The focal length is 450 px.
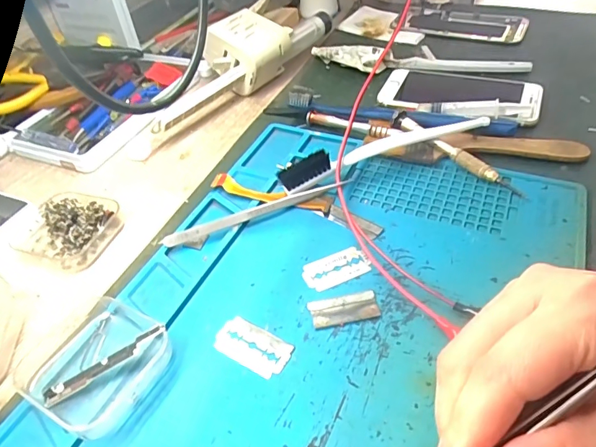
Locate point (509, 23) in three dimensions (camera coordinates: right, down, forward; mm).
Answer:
(240, -227, 514)

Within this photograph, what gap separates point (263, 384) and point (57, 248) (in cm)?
18.5

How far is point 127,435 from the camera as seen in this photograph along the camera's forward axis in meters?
0.21

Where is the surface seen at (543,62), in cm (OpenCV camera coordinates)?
(23.8, -15.6, 44.0)

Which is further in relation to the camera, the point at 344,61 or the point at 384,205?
the point at 344,61

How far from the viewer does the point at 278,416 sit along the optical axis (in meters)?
0.21

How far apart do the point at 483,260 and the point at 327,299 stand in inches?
3.89

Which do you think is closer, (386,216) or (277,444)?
(277,444)

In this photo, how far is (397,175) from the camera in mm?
339

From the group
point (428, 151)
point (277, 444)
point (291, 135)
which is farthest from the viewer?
point (291, 135)

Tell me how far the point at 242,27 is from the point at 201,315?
0.986 feet

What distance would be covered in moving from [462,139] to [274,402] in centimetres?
24.5

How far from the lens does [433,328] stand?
24.2 cm

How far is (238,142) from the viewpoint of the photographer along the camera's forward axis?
0.38 metres

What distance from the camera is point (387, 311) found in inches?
9.93

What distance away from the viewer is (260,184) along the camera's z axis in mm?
341

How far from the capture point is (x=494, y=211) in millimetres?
304

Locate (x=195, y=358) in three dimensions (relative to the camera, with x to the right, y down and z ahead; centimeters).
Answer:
(-5.5, 7.3, 23.9)

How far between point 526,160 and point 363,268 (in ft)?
0.54

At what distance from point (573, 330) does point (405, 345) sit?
0.10 m

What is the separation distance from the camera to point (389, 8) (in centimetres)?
57.0

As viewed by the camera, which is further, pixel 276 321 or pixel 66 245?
pixel 66 245

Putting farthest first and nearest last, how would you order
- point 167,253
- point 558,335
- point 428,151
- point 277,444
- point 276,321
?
point 428,151 → point 167,253 → point 276,321 → point 277,444 → point 558,335
